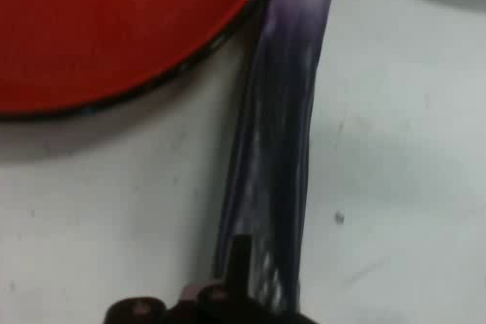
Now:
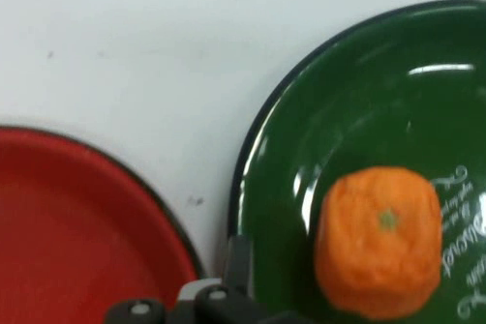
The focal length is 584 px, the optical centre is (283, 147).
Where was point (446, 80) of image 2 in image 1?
out of view
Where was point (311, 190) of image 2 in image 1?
out of view
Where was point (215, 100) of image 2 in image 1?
out of view
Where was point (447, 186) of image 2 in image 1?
out of view
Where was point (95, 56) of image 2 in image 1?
out of view
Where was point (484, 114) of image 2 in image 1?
out of view
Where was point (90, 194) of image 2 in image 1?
out of view
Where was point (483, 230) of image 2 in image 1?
out of view
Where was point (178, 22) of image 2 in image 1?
out of view
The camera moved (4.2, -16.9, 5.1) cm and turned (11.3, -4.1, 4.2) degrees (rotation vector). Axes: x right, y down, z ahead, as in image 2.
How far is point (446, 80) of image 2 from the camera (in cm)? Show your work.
Same point in image 1: out of view, so can't triangulate
Estimated depth ≈ 29.8 cm
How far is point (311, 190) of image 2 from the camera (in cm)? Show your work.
Same point in image 1: out of view, so can't triangulate
Estimated depth ≈ 28.4 cm
